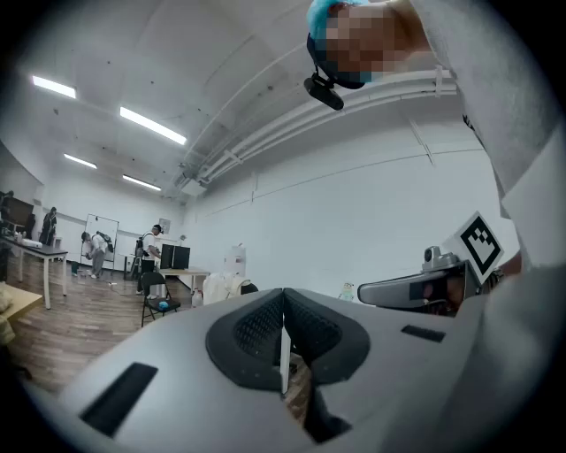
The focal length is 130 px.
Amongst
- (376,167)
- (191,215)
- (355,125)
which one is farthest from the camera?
(191,215)

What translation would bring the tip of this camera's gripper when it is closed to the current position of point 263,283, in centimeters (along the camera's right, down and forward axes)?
(-28.1, 77.3, 166.1)

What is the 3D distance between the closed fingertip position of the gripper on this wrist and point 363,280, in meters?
1.354

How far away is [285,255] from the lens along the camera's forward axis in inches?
65.86

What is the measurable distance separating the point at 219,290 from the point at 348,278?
1152 mm

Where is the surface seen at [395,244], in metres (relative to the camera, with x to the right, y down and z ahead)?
(1.047, 0.186, 1.018)

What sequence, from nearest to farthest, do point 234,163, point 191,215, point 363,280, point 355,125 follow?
point 363,280, point 355,125, point 234,163, point 191,215

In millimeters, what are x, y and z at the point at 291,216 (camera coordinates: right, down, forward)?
(115, -109, 1748)

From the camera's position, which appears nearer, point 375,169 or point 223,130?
point 375,169

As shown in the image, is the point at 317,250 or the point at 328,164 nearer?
the point at 317,250

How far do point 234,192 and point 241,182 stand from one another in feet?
0.844

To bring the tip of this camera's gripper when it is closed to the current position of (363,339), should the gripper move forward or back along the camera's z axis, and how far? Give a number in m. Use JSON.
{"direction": "back", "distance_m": 0.057}

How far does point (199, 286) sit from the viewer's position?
286.3 cm

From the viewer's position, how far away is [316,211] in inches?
61.48

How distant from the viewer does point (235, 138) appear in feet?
8.066

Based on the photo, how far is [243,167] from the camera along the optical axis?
9.060 ft

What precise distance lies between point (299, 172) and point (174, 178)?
3.867 metres

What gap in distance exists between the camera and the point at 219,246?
2594 millimetres

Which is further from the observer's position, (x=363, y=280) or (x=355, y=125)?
(x=355, y=125)

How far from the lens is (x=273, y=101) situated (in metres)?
1.574

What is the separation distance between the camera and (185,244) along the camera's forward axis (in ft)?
12.936

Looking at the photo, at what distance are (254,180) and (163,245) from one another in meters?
2.113

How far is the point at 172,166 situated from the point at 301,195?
3.931 metres

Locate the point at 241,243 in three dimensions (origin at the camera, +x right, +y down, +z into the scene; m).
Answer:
(-0.660, 0.311, 2.103)

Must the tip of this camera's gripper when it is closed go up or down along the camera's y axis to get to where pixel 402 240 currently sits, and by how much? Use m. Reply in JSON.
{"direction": "down", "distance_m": 0.091}

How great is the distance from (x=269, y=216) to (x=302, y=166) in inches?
34.40

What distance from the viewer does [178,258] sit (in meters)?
2.345
